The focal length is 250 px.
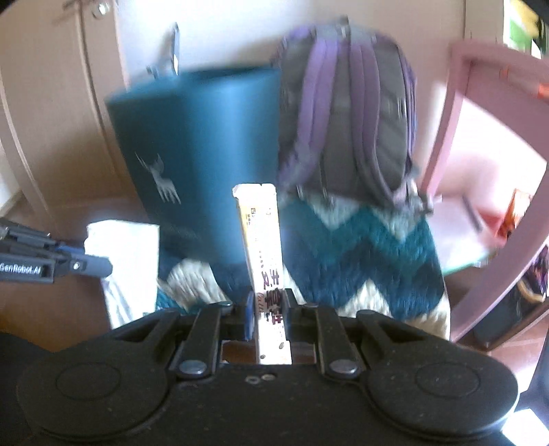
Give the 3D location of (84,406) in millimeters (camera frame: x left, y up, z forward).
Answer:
(39, -37, 33)

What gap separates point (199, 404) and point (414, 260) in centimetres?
46.4

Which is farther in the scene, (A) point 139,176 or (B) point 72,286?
(B) point 72,286

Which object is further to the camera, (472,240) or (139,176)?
(472,240)

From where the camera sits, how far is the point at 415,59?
47.0 centimetres

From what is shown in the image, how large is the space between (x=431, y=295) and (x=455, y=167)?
52.7 cm

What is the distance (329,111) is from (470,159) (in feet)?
1.736

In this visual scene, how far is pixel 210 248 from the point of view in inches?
15.02

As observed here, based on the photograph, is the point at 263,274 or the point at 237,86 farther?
the point at 237,86

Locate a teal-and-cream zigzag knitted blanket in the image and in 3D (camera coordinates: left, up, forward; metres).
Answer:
(360, 260), at (-0.158, -0.048, 0.423)

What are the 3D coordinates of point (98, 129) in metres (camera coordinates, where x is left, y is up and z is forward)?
(0.578, 0.350, 0.674)

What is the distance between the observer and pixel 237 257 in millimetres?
402

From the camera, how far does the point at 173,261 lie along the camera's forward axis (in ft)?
1.397

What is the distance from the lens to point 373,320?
80mm

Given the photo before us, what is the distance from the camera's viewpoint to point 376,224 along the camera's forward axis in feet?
1.598

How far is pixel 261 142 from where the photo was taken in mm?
323

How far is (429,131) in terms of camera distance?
23.33 inches

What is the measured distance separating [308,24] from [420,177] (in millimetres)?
546

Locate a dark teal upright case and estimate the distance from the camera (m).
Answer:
[206,154], 0.266 m
